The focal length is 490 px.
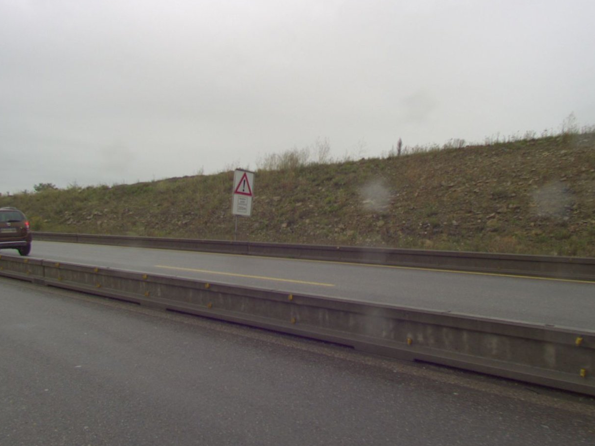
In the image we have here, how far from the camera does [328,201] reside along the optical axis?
85.0 ft

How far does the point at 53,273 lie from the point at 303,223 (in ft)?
52.8

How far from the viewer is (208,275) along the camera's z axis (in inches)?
454

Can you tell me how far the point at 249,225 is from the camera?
87.6 feet

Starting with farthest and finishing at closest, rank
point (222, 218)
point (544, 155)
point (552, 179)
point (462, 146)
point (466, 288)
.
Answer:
point (222, 218) → point (462, 146) → point (544, 155) → point (552, 179) → point (466, 288)

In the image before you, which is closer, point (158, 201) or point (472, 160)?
point (472, 160)

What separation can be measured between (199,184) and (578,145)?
24.7 metres

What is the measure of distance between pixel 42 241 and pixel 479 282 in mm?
12733

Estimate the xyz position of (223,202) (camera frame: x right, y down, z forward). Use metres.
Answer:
(-4.78, -1.30, 31.42)

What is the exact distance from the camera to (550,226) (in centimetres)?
1755

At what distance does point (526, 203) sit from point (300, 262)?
1063 cm

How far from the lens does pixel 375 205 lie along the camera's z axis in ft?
78.9

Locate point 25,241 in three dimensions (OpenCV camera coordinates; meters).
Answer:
(-8.33, 0.56, 14.76)

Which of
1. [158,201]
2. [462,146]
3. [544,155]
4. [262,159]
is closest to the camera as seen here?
[544,155]

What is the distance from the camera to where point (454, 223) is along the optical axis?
65.7 ft

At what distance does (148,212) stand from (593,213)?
27059 millimetres

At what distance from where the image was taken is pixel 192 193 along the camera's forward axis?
3542cm

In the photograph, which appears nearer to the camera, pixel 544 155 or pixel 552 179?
pixel 552 179

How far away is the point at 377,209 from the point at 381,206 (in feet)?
0.91

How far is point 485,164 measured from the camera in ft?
78.7

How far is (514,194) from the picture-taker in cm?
2056

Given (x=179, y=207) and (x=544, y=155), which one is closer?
(x=544, y=155)

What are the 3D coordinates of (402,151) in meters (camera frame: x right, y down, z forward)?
(6.27, -4.15, 29.43)
